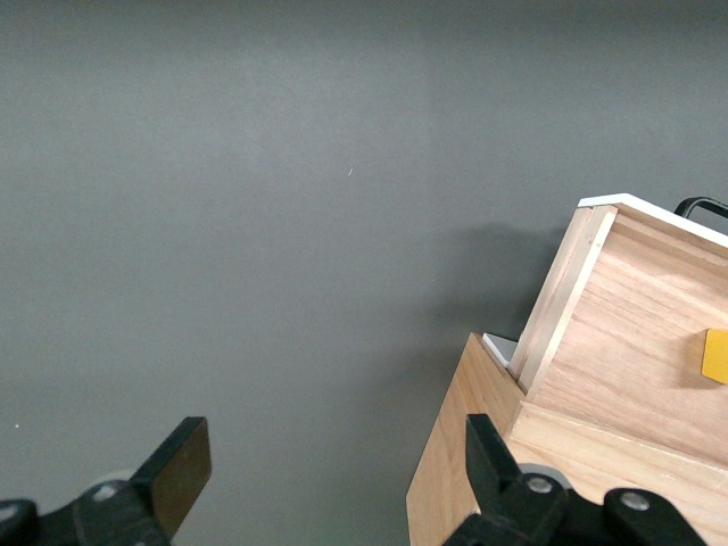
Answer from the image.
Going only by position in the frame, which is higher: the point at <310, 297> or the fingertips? the point at <310, 297>
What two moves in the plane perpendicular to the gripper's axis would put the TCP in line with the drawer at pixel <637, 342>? right: 28.2 cm, down: 2.8 cm
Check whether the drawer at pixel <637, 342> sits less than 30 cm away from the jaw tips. no
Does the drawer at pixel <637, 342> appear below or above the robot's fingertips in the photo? above
